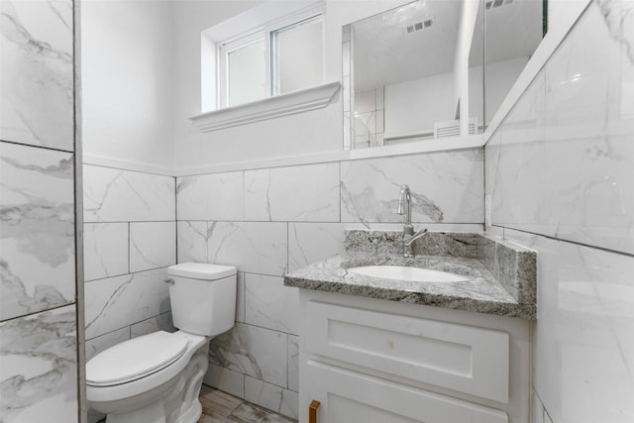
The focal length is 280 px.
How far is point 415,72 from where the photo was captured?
1.26 metres

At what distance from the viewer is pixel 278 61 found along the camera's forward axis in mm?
1707

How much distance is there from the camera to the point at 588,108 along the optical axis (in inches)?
13.7

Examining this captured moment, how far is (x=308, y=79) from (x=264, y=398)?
69.8 inches

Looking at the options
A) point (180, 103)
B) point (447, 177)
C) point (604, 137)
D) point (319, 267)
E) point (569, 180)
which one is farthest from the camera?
point (180, 103)

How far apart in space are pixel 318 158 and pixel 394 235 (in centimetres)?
54

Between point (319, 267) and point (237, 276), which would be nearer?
point (319, 267)

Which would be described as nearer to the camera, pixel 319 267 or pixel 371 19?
pixel 319 267

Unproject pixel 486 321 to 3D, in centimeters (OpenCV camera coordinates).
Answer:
(38, 25, 62)

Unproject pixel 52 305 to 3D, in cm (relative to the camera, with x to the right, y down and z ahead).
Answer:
(-45, 16, 47)

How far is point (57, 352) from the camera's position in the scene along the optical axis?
1.57ft

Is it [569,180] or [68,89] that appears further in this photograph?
[68,89]

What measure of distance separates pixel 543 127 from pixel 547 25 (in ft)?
0.62

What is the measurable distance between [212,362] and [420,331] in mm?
1495

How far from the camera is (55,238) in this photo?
1.56 ft

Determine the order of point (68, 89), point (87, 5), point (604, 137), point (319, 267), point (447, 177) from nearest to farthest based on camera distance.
point (604, 137)
point (68, 89)
point (319, 267)
point (447, 177)
point (87, 5)

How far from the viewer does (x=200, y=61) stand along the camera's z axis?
5.89 feet

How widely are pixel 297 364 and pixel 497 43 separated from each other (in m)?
1.55

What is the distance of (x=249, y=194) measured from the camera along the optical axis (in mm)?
1586

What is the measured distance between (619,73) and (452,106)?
1.01 metres

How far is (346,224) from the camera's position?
4.37ft

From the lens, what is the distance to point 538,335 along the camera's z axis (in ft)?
1.80

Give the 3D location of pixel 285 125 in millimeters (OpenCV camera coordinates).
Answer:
(-171, -472, 1509)
